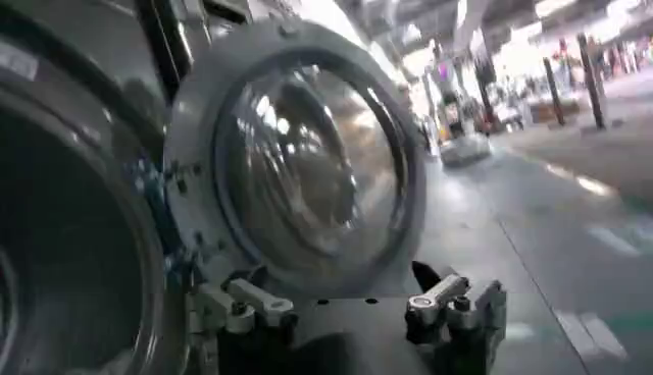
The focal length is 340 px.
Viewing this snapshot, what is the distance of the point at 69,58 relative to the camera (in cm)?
39.5

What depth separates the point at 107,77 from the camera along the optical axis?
423 mm

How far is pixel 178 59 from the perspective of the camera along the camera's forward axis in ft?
1.952

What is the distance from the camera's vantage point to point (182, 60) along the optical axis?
0.594 m

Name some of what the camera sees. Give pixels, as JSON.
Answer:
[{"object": "door", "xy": [306, 163]}]

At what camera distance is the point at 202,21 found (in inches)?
24.39

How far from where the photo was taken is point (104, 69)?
42.2 cm

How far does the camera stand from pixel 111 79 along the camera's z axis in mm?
426

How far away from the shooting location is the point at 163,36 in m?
0.577
